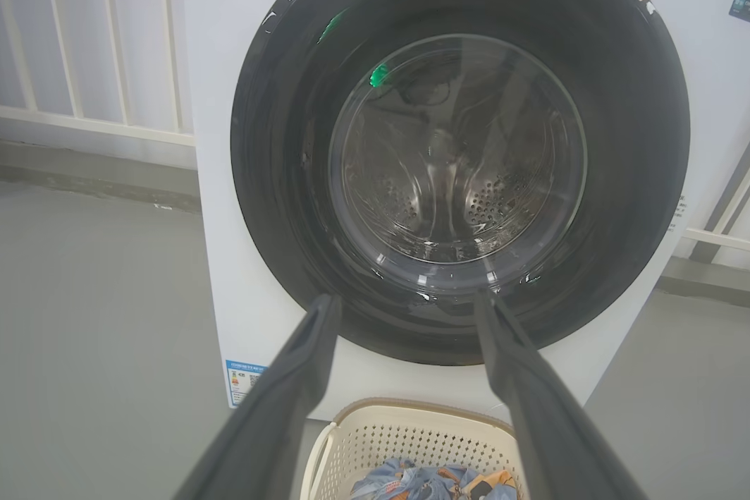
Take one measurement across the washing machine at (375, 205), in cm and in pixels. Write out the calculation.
Physical size ≈ 57.0 cm
Endpoints: (202, 205), (693, 205)
Size in pixels = 693 - 202 = 491 px
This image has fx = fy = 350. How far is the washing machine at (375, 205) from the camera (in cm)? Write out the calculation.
Depth = focal length × physical size / size in pixels = 350 × 57.0 / 491 = 40.6 cm
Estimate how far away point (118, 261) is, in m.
0.844
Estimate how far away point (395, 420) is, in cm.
50.9
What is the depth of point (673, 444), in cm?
66.4
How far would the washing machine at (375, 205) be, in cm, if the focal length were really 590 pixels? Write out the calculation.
Depth = focal length × physical size / size in pixels = 590 × 57.0 / 491 = 68.5 cm
